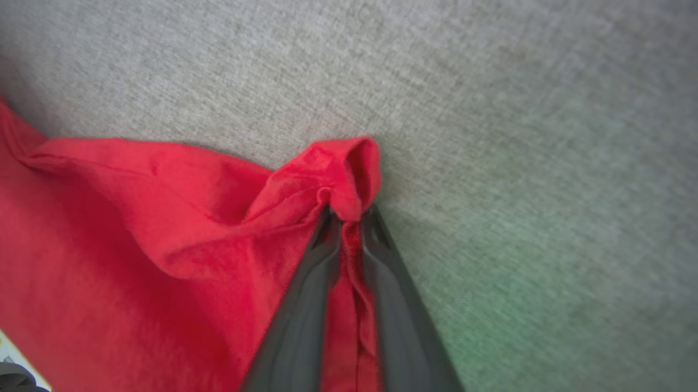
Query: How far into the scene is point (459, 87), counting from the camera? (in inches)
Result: 2.9
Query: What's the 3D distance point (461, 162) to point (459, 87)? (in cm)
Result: 2.1
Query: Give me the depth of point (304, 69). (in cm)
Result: 8.0
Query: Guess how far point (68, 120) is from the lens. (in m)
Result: 0.109
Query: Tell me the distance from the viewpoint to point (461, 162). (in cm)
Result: 7.8
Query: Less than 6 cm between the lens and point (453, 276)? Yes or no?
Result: no
